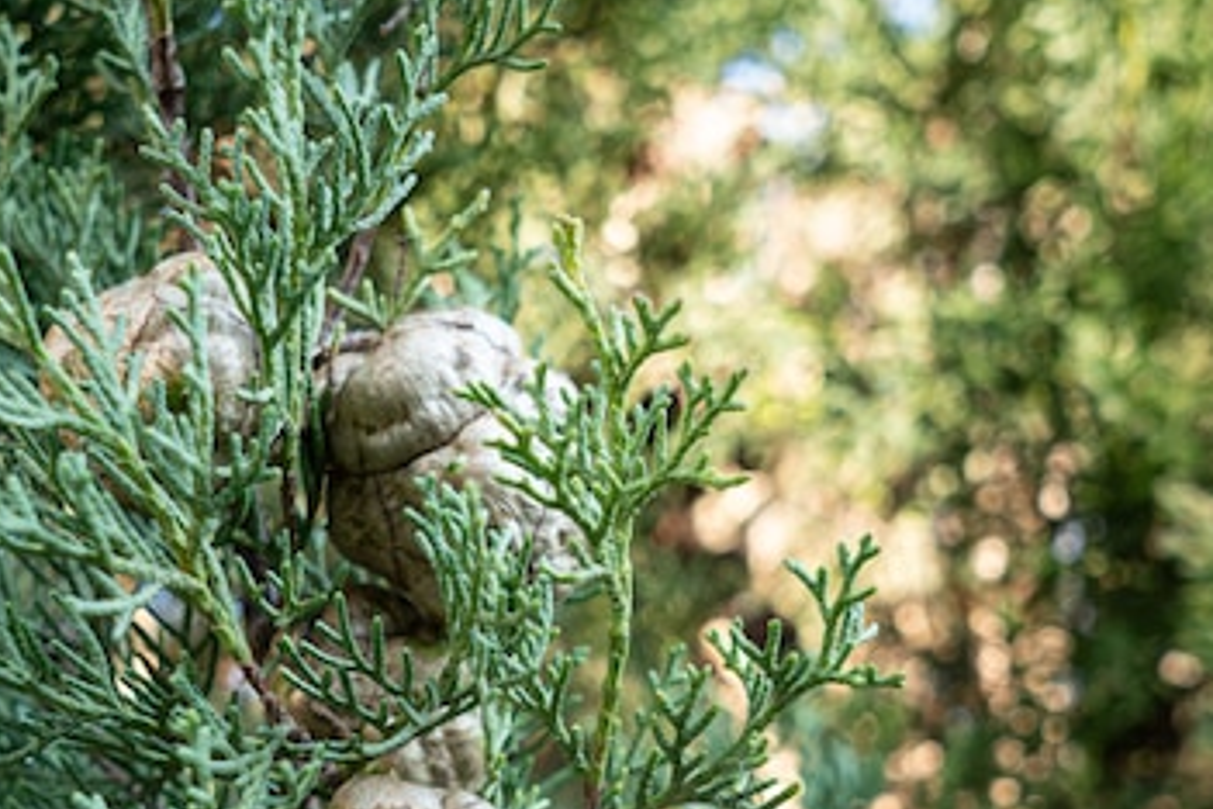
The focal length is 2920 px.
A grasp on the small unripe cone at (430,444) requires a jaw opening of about 2.4 centimetres.
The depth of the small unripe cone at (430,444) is 28.8 centimetres.
